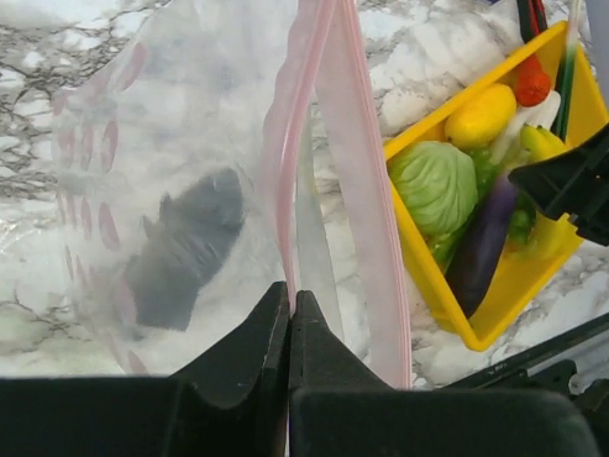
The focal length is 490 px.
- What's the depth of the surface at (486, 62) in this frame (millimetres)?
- 627 mm from the camera.
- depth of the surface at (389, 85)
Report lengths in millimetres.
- Looks like 555 mm.
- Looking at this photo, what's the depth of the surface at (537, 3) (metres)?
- 0.659 m, roughly.
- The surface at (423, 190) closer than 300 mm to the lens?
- no
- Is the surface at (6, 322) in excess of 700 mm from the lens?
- no
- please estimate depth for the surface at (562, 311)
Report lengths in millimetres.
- The depth is 674 mm.
